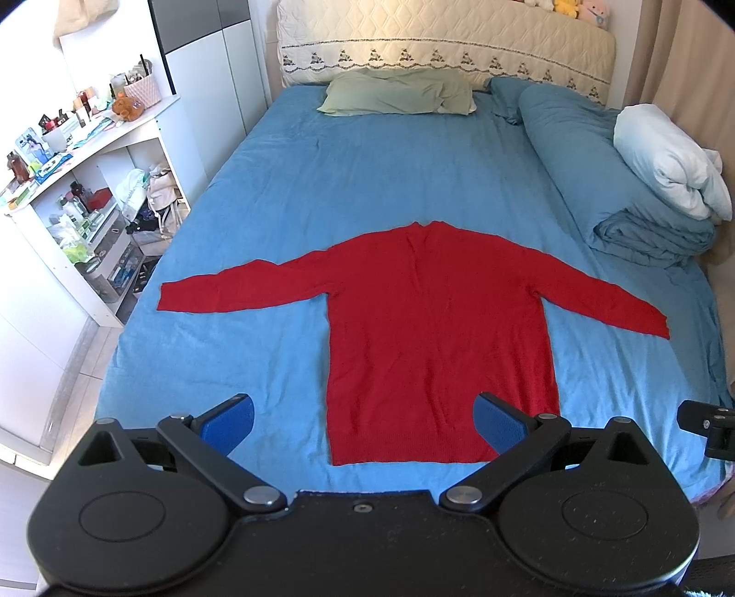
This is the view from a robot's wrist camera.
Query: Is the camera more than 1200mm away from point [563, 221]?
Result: no
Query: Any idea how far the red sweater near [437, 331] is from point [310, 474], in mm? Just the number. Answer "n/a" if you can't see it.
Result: 354
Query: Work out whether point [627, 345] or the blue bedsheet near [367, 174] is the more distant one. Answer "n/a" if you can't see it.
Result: blue bedsheet near [367, 174]
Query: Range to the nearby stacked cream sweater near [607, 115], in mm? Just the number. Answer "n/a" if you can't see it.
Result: n/a
